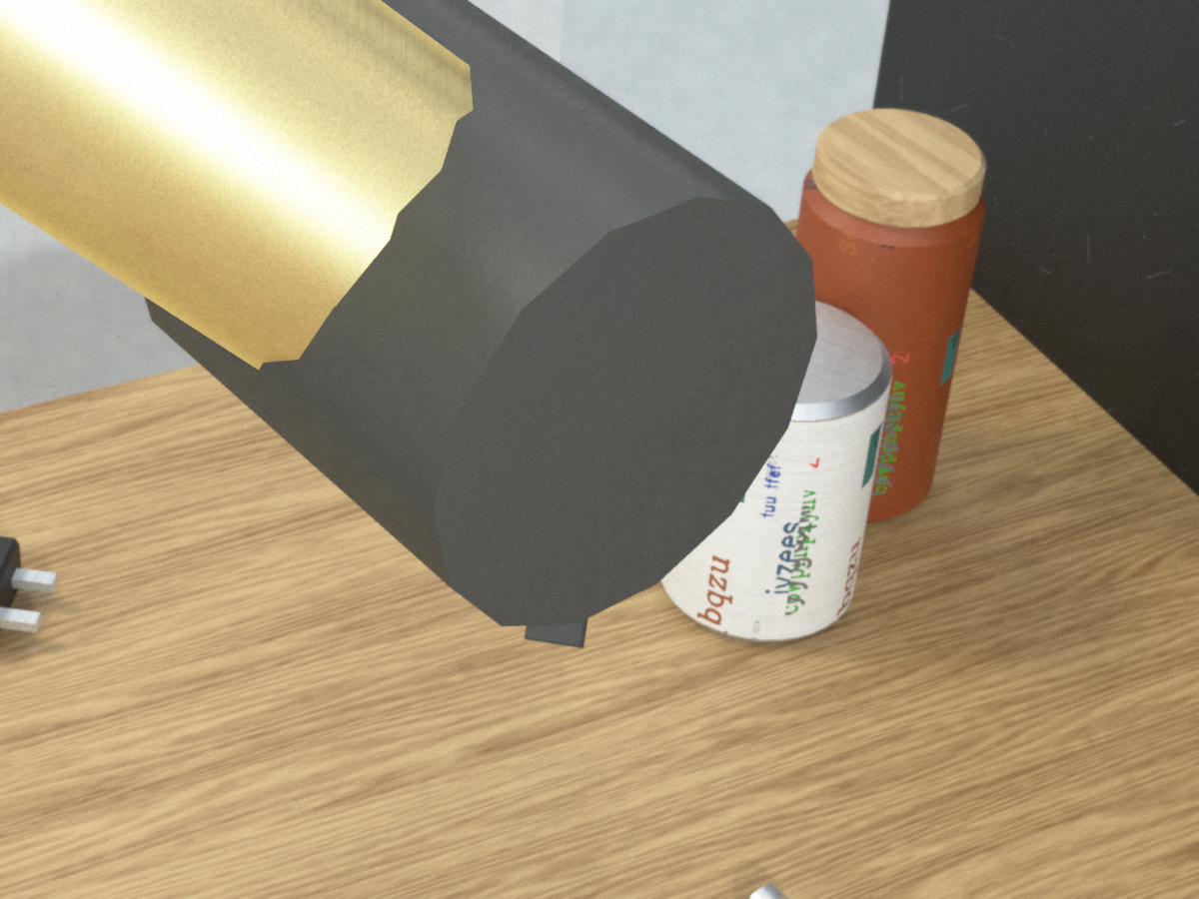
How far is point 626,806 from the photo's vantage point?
93.6 cm

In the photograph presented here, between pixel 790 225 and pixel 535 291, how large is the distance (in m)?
0.830

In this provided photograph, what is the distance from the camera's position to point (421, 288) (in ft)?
1.402

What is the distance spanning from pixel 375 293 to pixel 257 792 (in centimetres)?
52.1

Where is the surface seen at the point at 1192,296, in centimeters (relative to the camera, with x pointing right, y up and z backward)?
(23.3, 6.0, -107.2)

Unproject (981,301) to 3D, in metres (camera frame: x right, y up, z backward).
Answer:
(0.168, 0.065, -1.200)

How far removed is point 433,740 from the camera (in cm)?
95.4

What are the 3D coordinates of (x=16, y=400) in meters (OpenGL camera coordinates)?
(-0.321, 0.027, -1.503)

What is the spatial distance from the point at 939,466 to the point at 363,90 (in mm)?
696

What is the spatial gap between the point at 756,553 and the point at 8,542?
0.270 metres

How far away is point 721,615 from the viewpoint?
3.281 feet

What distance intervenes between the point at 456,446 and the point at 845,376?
21.53 inches

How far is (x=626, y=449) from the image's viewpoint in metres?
0.452

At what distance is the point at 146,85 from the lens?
41.4 cm

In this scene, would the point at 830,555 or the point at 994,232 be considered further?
the point at 994,232

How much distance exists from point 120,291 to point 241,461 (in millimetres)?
452

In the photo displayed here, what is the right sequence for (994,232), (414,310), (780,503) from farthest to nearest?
1. (994,232)
2. (780,503)
3. (414,310)

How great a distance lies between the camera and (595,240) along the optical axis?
419 millimetres

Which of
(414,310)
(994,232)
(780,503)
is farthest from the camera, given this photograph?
(994,232)

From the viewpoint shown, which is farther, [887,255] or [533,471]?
[887,255]

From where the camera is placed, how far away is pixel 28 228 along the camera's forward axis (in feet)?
4.729

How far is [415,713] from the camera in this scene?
96.4 cm
